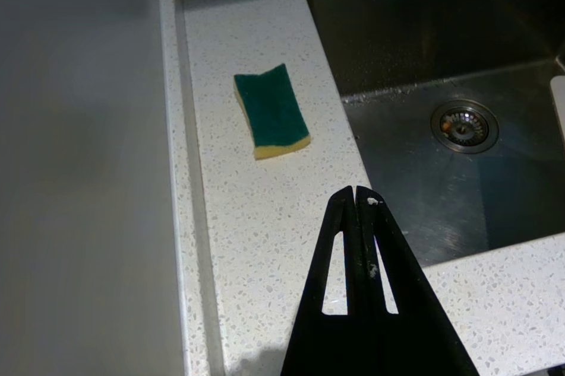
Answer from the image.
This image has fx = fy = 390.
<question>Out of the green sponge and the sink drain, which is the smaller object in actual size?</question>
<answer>The green sponge</answer>
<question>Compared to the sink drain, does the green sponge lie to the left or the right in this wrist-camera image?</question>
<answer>Left</answer>
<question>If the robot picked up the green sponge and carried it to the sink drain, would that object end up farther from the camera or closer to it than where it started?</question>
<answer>Farther</answer>
